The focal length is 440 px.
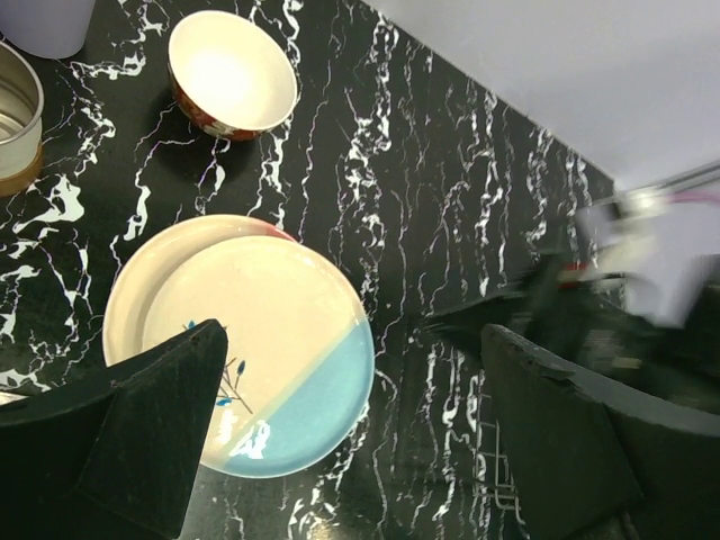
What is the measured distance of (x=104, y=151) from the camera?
0.370 metres

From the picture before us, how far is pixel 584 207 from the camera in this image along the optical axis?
0.807 m

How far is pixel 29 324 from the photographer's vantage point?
316mm

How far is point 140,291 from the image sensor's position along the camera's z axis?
1.156ft

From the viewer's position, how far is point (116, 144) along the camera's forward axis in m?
0.377

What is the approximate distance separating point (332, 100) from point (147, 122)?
0.711ft

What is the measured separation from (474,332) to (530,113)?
0.576 meters

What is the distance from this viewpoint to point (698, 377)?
261mm

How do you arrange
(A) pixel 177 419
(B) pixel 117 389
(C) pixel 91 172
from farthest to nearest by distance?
(C) pixel 91 172
(A) pixel 177 419
(B) pixel 117 389

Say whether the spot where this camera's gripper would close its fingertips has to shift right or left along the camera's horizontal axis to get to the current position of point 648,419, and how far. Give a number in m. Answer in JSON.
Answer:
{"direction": "right", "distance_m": 0.047}

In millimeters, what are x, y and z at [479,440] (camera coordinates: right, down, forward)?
(145, 203, 534)

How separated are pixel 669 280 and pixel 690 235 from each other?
9.4 cm

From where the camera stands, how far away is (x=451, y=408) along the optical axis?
52.1 cm

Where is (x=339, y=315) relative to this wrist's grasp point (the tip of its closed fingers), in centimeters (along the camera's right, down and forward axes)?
(-2.0, 2.2, 28.7)

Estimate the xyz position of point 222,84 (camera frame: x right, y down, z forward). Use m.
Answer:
(-0.134, -0.182, 0.419)

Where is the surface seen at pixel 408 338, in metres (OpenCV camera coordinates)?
(0.055, 0.074, 0.509)

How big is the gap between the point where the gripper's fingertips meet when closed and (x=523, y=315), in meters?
0.192

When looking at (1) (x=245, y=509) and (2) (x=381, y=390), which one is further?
(2) (x=381, y=390)

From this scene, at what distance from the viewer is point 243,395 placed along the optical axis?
38.1 centimetres

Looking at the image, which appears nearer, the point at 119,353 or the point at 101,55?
the point at 119,353

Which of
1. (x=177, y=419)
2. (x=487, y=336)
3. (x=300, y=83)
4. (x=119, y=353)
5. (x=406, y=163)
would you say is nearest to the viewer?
(x=177, y=419)

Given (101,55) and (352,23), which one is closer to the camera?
(101,55)

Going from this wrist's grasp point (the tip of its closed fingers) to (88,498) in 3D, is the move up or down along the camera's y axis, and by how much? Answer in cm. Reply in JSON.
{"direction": "down", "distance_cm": 1.8}

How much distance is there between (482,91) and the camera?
0.705m

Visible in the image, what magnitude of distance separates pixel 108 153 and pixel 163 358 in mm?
342

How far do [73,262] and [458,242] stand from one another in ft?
1.438

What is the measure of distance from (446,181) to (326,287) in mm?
266
